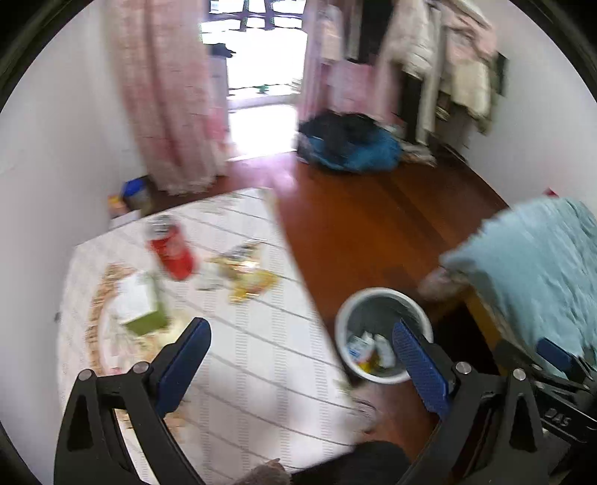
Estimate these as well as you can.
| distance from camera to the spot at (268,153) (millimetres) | 1463 |
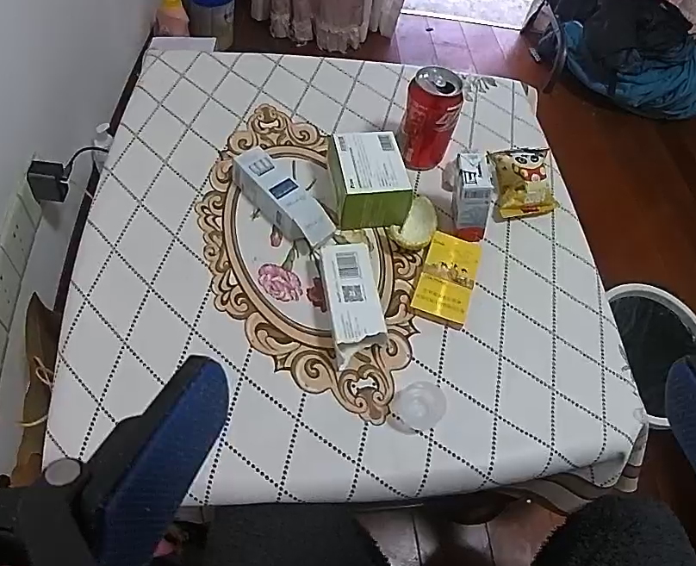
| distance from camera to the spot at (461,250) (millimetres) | 527 |
